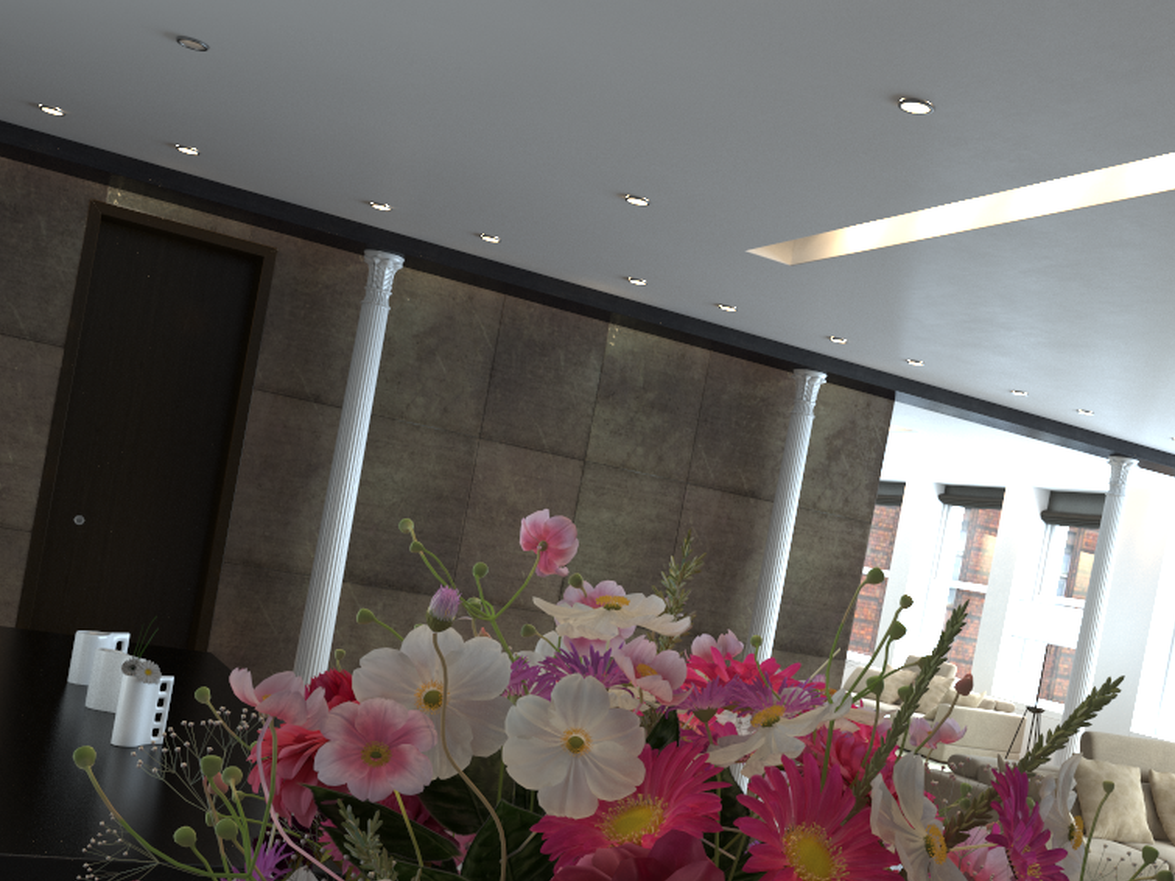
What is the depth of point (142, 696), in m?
3.622
